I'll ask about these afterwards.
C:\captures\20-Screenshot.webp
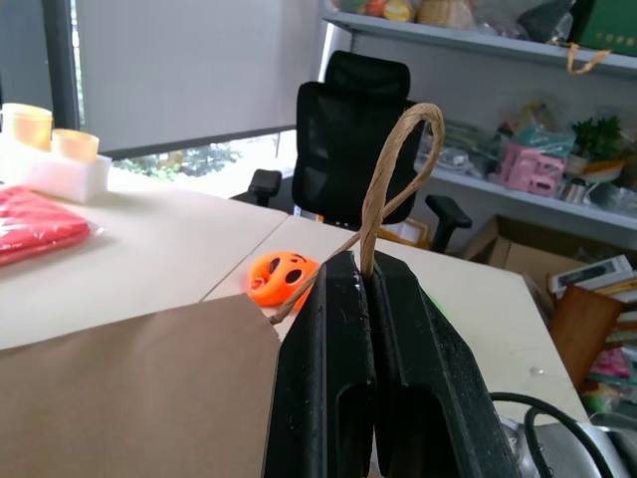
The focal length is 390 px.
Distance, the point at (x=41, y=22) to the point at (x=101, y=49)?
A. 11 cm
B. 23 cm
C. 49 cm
A
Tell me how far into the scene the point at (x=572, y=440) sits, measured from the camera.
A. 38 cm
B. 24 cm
B
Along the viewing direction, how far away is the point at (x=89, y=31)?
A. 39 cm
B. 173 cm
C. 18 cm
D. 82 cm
D
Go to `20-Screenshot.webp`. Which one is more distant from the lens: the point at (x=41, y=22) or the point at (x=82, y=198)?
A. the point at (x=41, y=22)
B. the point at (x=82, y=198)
A
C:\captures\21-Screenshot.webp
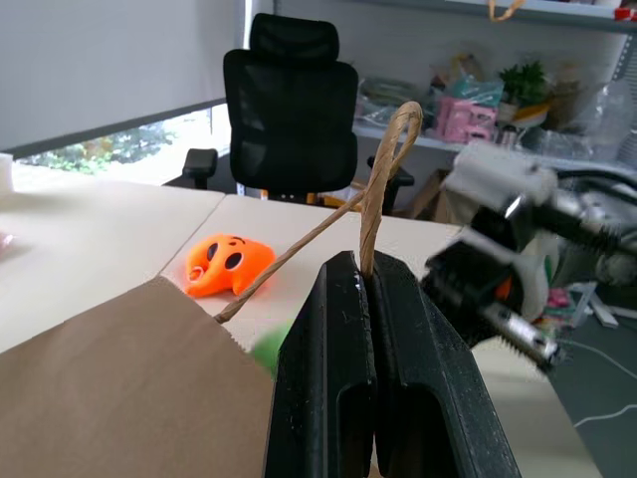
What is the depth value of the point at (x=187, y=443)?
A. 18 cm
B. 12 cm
B
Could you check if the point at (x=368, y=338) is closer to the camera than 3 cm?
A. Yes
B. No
B
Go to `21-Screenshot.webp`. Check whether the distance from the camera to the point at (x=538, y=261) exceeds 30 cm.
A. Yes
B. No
B
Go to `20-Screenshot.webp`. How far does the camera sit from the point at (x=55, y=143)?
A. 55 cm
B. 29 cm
A
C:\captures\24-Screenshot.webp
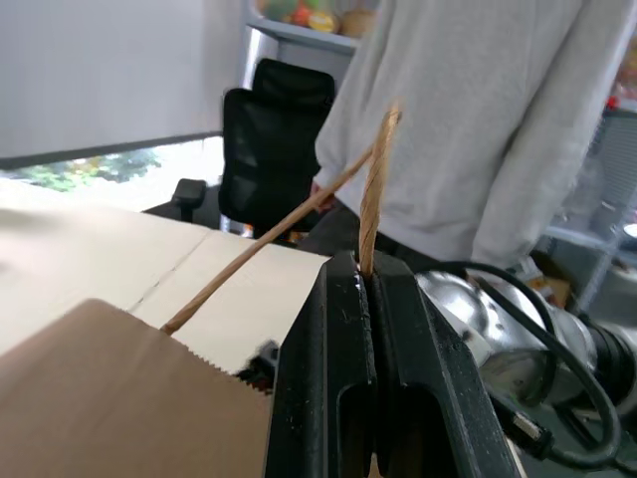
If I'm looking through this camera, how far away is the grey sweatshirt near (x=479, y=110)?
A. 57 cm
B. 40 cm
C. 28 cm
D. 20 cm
A
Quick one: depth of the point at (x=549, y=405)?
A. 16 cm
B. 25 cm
B
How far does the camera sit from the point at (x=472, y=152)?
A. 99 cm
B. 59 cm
B
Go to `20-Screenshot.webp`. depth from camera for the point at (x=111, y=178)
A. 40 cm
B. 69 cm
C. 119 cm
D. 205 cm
B
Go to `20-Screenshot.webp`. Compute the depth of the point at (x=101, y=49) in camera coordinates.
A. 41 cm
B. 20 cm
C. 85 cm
C
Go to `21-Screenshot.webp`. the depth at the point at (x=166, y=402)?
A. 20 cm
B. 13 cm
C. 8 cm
B
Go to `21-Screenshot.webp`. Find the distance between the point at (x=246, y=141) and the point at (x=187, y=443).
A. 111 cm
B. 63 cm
A
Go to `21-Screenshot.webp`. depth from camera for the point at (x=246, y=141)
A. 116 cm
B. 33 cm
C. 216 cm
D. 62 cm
A
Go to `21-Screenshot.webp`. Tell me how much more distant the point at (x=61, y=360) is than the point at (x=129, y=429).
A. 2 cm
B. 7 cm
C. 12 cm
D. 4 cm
A
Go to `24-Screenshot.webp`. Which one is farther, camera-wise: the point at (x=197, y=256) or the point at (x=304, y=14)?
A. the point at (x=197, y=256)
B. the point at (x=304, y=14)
B
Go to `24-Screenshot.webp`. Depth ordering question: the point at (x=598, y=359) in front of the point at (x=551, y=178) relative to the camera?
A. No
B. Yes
B
